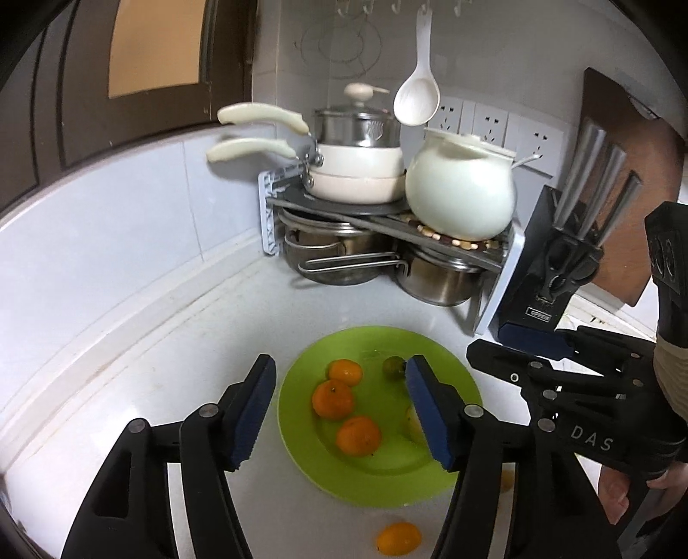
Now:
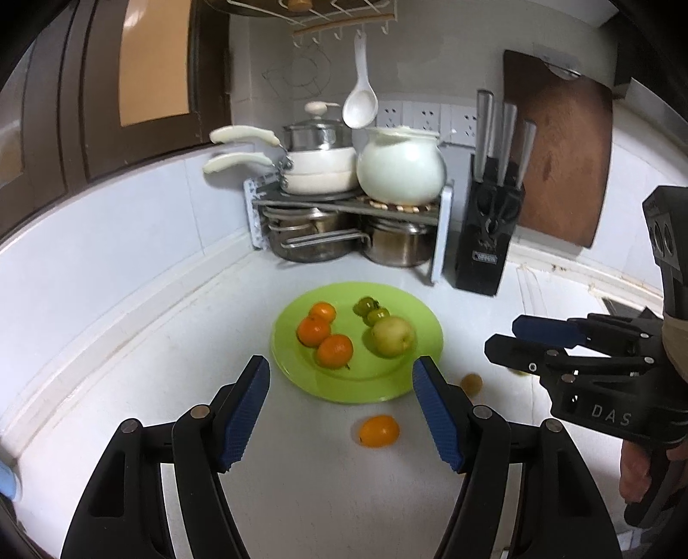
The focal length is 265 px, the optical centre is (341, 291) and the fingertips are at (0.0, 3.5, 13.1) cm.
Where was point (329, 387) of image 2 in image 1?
[344, 478]
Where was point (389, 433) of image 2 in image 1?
[408, 542]
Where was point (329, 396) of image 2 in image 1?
[345, 494]
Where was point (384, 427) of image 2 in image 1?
[404, 535]
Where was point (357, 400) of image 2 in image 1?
[375, 503]
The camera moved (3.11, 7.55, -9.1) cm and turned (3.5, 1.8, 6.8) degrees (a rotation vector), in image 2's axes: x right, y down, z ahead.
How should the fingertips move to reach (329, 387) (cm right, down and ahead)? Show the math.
Same point in image 1: (344, 478)
Lens distortion: too large to triangulate
Depth: about 26.9 cm
Right of the camera: about -1.3 cm
Down from the camera: about 10.2 cm
Offset = (right, down, depth) - fingertips = (-1.3, 10.2, 26.9) - (0.0, 3.5, 13.1) = (-1.3, 6.7, 13.8) cm
Would closing now pinch that exact spot? no
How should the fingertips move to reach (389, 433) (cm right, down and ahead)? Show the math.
Same point in image 1: (408, 542)
Lens distortion: too large to triangulate
Depth: about 21.4 cm
Right of the camera: about 4.4 cm
Down from the camera: about 12.9 cm
Offset = (right, down, depth) - fingertips = (4.4, 12.9, 21.4) - (0.0, 3.5, 13.1) = (4.4, 9.4, 8.3) cm
Would closing now pinch that exact spot? no
